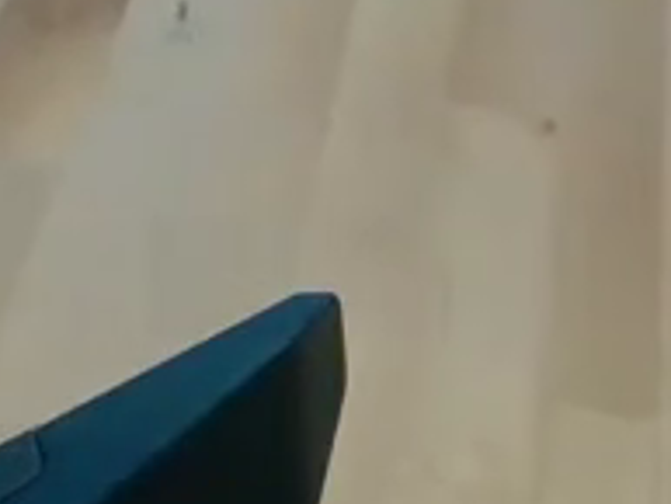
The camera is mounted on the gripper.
Checking: how far is the point at (613, 206) from my camera right now? Reply in plain English.
=> Relative to the camera, the point at (613, 206) sits at a depth of 17.8 inches.
From the camera, how far is the point at (53, 199)? Reply in plain English.
=> The image puts the point at (53, 199) at a depth of 18.1 inches.
What distance is the point at (637, 356) from the camera at? Reply in plain English.
=> In camera coordinates, the point at (637, 356) has a depth of 16.5 inches.
